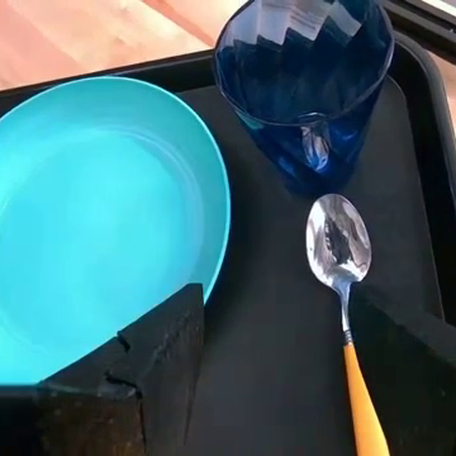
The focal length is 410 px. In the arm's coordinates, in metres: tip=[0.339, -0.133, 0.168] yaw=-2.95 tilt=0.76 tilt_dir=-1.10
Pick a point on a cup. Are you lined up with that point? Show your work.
Cup: at (303, 50)
Where the gripper would land if lowered straight down: (326, 347)
Error right in the picture ≈ 0.005 m (measured in the arm's xy plane; from this camera angle, the point appears left of the landing spot)
Error up in the picture ≈ 0.160 m
Picture right, in the arm's axes = (cos(yaw), sin(yaw)) = (cos(-2.95), sin(-2.95)) = (-0.982, -0.190)
Picture up, in the arm's axes = (-sin(yaw), cos(yaw)) = (0.190, -0.982)
Move = error right · picture right + error up · picture up = 0.005 · (-0.982, -0.190) + 0.160 · (0.190, -0.982) = (0.025, -0.158) m
Goal = tip + move = (0.339, -0.133) + (0.025, -0.158) = (0.364, -0.291) m
Distance to move = √(0.025² + (-0.158)²) = 0.160 m
Lined up (within 0.02 m)? 0.160 ≥ 0.02, so no
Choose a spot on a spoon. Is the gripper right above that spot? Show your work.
Spoon: at (337, 240)
Where the gripper would land if lowered straight down: (326, 347)
Error right in the picture ≈ 0.012 m
Error up in the picture ≈ 0.069 m
Picture right, in the arm's axes = (cos(yaw), sin(yaw)) = (cos(-2.95), sin(-2.95)) = (-0.982, -0.190)
Picture up, in the arm's axes = (-sin(yaw), cos(yaw)) = (0.190, -0.982)
Move = error right · picture right + error up · picture up = 0.012 · (-0.982, -0.190) + 0.069 · (0.190, -0.982) = (0.001, -0.070) m
Goal = tip + move = (0.339, -0.133) + (0.001, -0.070) = (0.340, -0.203) m
Distance to move = √(0.001² + (-0.070)²) = 0.070 m
Lined up (within 0.02 m)? 0.070 ≥ 0.02, so no
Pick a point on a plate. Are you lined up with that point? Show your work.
Plate: at (77, 227)
Where the gripper would land if lowered straight down: (326, 347)
Error right in the picture ≈ -0.195 m
Error up in the picture ≈ 0.098 m
Picture right, in the arm's axes = (cos(yaw), sin(yaw)) = (cos(-2.95), sin(-2.95)) = (-0.982, -0.190)
Picture up, in the arm's axes = (-sin(yaw), cos(yaw)) = (0.190, -0.982)
Move = error right · picture right + error up · picture up = -0.195 · (-0.982, -0.190) + 0.098 · (0.190, -0.982) = (0.210, -0.059) m
Goal = tip + move = (0.339, -0.133) + (0.210, -0.059) = (0.549, -0.192) m
Distance to move = √(0.210² + (-0.059)²) = 0.218 m
Lined up (within 0.02 m)? 0.218 ≥ 0.02, so no
